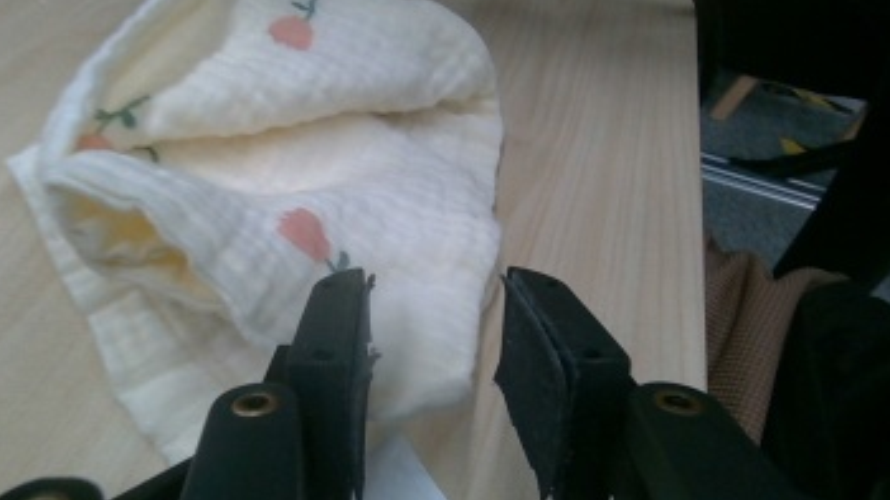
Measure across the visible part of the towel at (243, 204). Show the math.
Real size ≈ 15.1 cm
Endpoints: (45, 242), (499, 157)
Size in pixels = √((499 − 45)² + (242 − 157)²) = 462 px
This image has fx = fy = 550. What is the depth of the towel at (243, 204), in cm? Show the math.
Distance = focal length × real size / size in pixels = 550 × 15.1 / 462 = 18.0 cm
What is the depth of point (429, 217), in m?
0.162
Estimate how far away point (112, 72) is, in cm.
14.3
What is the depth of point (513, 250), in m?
0.185
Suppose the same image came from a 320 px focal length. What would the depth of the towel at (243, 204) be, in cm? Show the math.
Distance = focal length × real size / size in pixels = 320 × 15.1 / 462 = 10.5 cm
